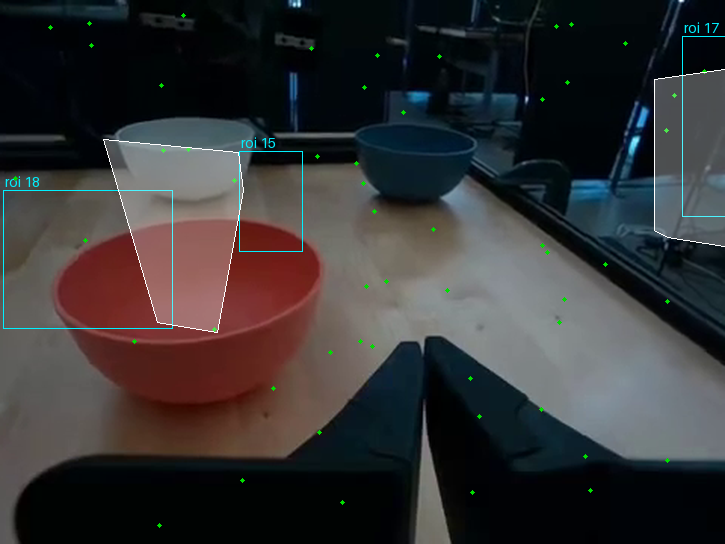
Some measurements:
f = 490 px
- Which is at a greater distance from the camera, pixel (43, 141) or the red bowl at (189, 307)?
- Pixel (43, 141) is the more distant one.
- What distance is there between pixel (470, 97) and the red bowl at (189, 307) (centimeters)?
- Around 505.4 cm, point to point.
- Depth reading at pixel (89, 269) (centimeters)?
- Maybe 28.7 cm.
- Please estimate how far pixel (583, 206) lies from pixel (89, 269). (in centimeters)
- That's roughly 333.0 cm.
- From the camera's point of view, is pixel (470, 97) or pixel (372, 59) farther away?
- Pixel (470, 97) is more distant.
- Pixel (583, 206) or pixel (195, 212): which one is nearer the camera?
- Going with pixel (195, 212).
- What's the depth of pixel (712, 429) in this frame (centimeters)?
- That's 29.1 cm.
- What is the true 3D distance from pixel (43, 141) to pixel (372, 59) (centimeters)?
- Roughly 215.7 cm in a straight line.
